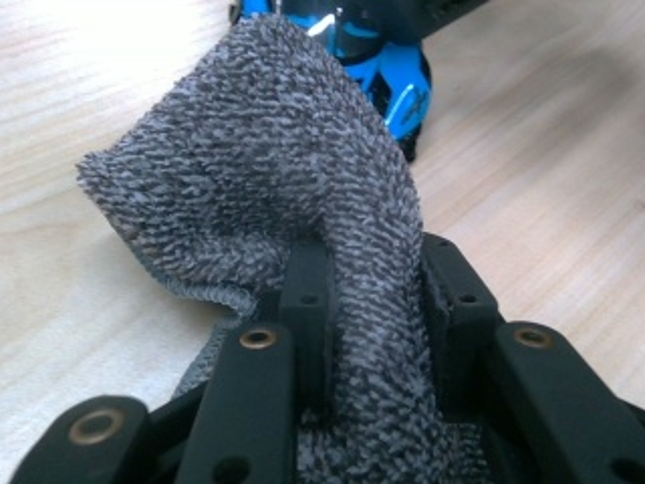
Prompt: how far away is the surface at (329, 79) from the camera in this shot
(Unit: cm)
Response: 9.3 cm

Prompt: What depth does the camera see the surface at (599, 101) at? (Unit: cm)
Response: 19.3 cm

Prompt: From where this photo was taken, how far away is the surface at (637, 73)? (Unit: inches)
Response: 8.2 in

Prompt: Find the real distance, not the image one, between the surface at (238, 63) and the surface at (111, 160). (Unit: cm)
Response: 3.3 cm

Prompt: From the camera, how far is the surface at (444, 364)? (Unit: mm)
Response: 73 mm

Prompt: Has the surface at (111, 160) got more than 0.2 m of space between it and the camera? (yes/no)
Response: No

